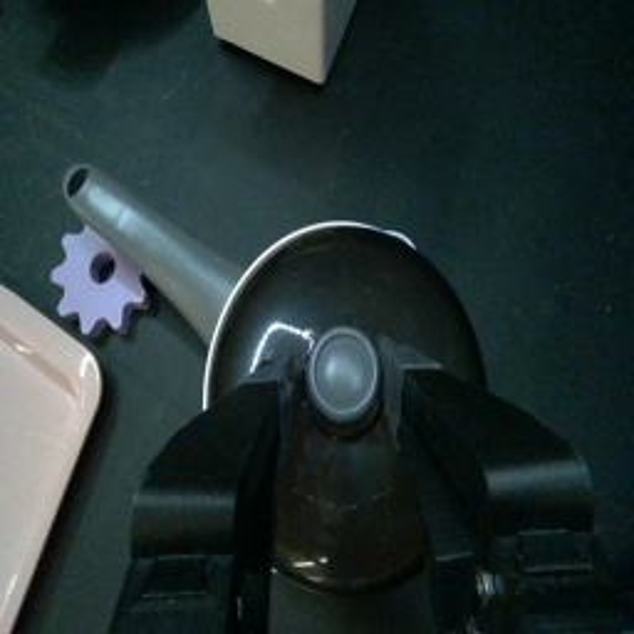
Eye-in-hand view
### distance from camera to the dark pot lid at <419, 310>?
149 mm

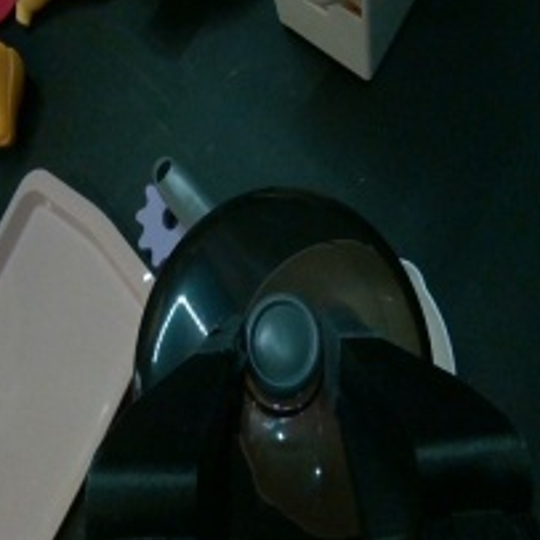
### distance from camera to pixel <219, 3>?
301 mm

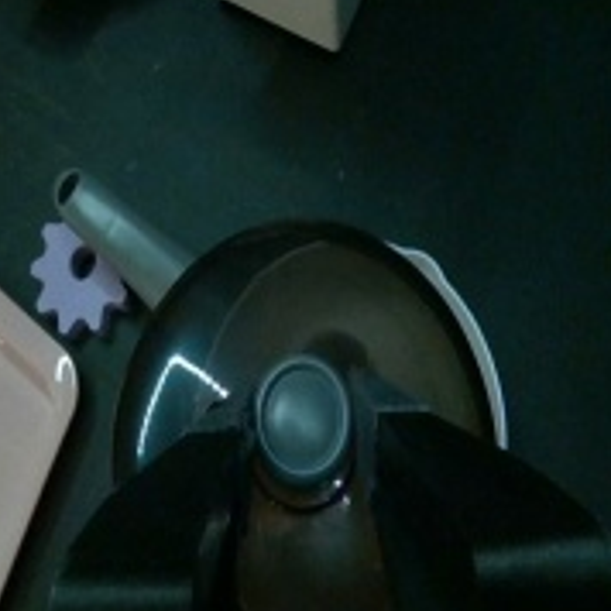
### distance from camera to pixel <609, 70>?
248 mm

